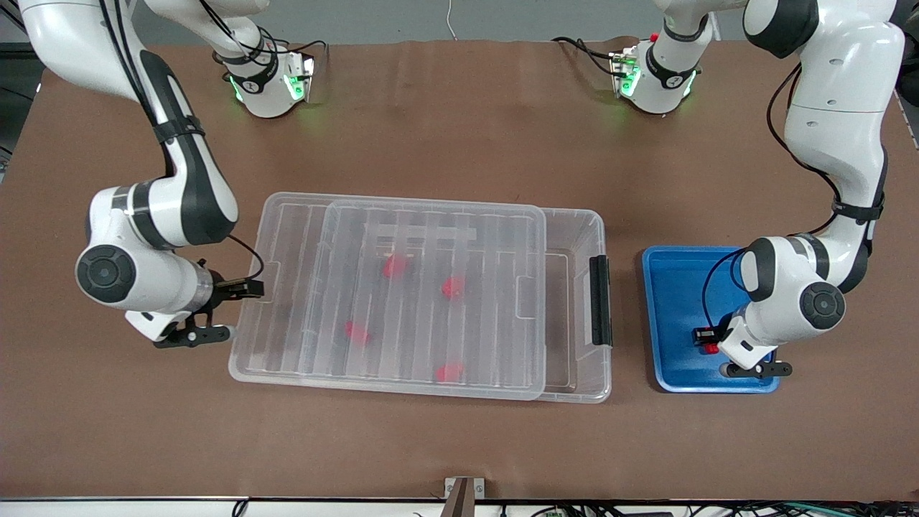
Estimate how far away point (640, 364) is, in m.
1.051
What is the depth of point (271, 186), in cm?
124.0
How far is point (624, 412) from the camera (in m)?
1.011
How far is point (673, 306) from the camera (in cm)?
108.8
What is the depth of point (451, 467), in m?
0.979
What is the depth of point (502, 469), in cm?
97.3
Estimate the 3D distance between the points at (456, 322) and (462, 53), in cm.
84.0
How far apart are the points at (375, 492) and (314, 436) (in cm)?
17.5
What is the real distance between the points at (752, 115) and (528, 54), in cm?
63.1
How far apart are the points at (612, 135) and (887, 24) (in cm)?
67.2
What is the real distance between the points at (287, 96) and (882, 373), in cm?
156.3
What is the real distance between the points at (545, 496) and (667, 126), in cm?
97.6
